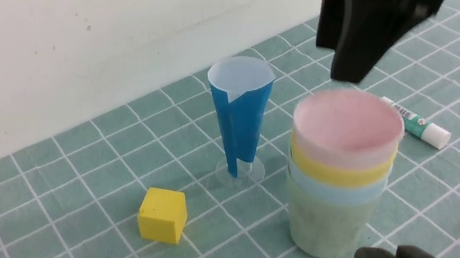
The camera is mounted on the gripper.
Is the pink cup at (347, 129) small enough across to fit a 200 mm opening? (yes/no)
yes
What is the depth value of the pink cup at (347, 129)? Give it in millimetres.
353 mm
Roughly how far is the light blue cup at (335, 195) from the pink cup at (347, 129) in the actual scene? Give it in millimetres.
51 mm
